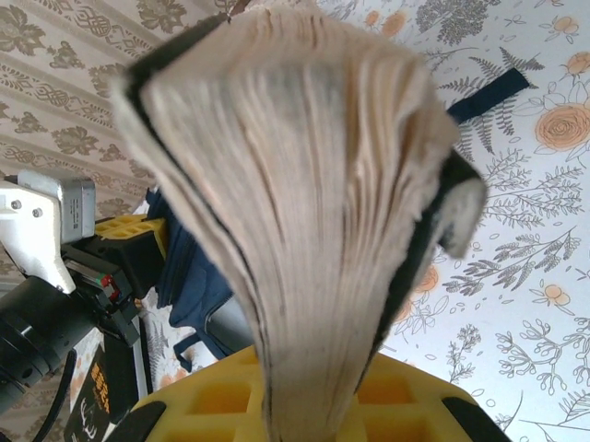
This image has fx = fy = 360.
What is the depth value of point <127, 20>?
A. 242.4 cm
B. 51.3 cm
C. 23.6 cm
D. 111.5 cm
B

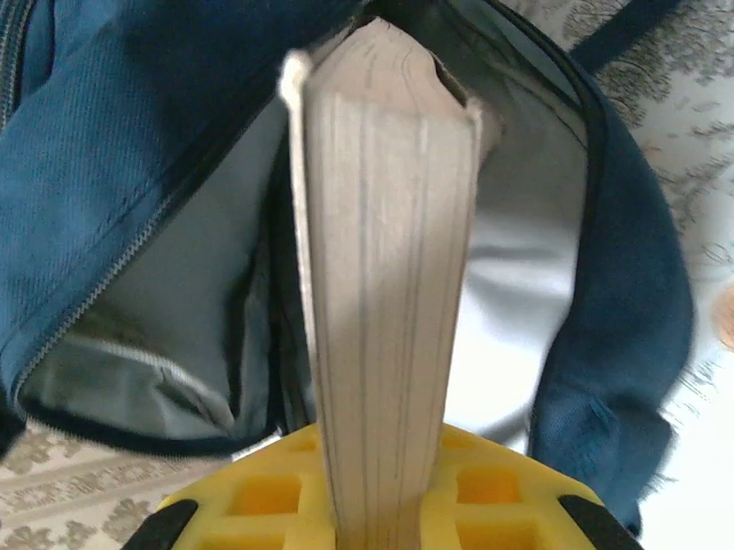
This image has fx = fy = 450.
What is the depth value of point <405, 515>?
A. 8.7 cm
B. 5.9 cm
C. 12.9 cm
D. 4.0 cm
B

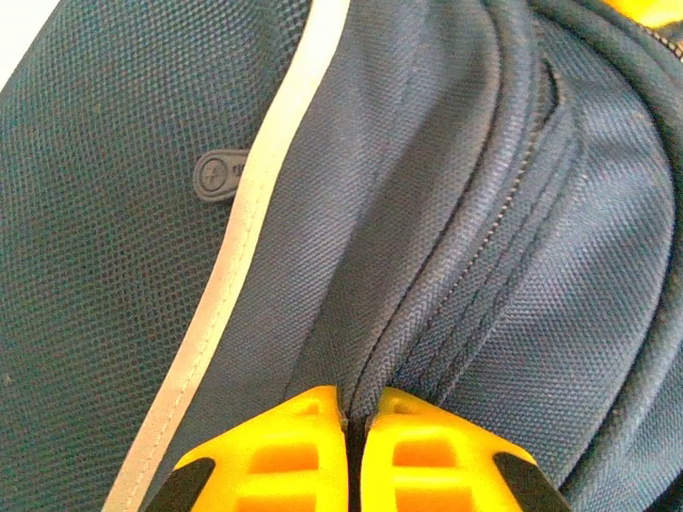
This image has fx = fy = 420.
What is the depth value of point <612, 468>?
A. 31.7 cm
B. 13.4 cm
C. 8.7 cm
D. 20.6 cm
C

